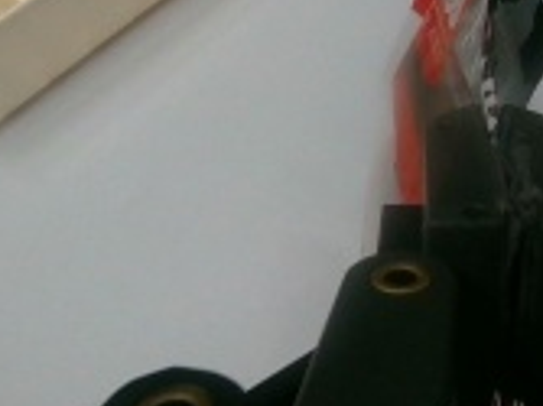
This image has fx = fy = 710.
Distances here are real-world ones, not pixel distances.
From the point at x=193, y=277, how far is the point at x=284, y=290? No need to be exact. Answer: 4 centimeters
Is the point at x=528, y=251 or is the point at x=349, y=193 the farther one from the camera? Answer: The point at x=349, y=193
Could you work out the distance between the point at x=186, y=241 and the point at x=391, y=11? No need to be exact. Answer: 14 centimeters
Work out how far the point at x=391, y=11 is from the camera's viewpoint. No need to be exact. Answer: 33 centimeters
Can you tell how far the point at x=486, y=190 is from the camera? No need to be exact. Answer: 8 centimeters
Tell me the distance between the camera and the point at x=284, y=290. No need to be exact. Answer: 27 centimeters
